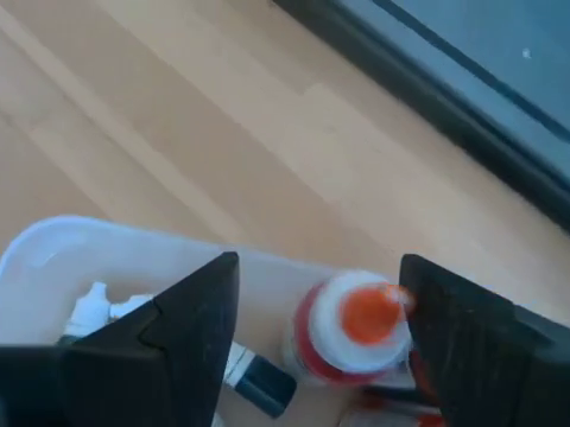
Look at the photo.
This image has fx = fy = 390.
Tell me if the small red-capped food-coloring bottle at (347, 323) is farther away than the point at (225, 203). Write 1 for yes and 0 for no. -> 0
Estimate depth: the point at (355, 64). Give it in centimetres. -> 27.8 cm
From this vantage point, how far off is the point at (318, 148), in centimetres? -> 24.5 cm
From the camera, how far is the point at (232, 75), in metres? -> 0.256 m
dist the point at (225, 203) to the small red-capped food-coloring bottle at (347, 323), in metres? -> 0.134 m
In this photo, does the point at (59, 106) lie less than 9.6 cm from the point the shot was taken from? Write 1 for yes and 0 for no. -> 0
